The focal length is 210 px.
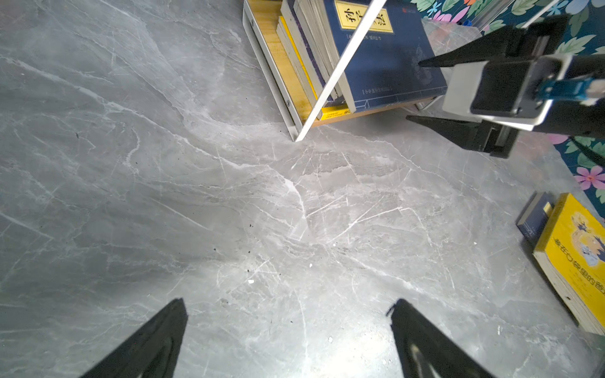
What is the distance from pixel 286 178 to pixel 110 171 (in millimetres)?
186

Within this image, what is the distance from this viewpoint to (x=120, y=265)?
19.2cm

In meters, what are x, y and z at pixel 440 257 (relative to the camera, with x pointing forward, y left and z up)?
(0.309, -0.220, -0.090)

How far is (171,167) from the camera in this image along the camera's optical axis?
9.19 inches

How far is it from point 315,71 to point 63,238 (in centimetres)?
29.6

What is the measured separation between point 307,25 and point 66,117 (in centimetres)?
27.7

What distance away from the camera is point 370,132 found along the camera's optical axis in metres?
0.346

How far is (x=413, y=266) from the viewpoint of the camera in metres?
0.289

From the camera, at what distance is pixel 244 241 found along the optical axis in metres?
0.232

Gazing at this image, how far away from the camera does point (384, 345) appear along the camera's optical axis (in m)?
0.243

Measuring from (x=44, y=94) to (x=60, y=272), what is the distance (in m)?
0.174

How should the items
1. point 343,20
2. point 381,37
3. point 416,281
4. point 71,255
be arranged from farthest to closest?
1. point 416,281
2. point 381,37
3. point 343,20
4. point 71,255

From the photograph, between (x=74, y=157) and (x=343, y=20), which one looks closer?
(x=74, y=157)

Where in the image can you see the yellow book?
(576, 249)

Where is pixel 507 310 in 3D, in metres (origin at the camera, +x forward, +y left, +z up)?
(0.316, -0.327, -0.166)

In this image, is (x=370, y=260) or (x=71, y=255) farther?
(x=370, y=260)

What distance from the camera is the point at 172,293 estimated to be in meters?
0.198

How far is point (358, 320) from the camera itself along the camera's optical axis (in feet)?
0.797
